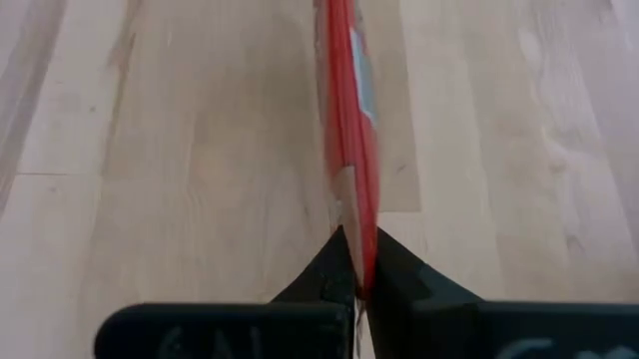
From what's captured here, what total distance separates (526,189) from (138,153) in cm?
23.8

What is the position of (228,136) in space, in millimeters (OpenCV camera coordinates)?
(-55, -27, 193)

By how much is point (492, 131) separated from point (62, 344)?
0.887 ft

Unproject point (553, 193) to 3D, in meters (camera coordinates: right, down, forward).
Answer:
(0.151, 0.008, 0.208)

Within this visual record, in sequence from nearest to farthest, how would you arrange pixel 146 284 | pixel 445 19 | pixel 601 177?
pixel 146 284
pixel 601 177
pixel 445 19

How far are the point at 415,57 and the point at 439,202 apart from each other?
10.6 centimetres

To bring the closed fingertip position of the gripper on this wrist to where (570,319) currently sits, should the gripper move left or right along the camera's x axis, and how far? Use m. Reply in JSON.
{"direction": "right", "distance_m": 0.017}

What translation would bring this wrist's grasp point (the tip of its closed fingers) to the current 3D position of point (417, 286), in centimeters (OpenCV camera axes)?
(0.9, 0.2, -4.5)

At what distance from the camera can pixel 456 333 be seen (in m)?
0.04

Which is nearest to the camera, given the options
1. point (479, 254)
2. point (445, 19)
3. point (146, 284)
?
point (146, 284)

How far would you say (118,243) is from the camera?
0.17 metres

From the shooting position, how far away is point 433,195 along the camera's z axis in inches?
7.78

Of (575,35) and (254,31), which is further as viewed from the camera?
(575,35)

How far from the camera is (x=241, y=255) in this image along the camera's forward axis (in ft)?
0.57

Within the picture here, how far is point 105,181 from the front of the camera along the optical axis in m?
0.18

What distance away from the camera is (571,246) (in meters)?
0.20

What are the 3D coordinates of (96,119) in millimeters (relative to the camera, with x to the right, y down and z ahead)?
(-131, -36, 187)

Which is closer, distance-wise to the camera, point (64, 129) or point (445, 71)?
point (64, 129)

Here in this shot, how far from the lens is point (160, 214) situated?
6.88 inches

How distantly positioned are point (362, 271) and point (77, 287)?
0.16 metres

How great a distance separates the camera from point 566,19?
10.19 inches

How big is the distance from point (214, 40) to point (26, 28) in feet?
0.37

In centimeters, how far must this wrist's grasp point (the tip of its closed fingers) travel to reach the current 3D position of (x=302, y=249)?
7.5

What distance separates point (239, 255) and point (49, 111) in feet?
0.46

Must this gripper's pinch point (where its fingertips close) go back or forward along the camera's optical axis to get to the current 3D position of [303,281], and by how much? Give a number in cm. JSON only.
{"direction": "back", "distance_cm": 4.3}

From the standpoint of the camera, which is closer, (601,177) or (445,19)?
(601,177)

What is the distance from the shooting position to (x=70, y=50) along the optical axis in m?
0.20
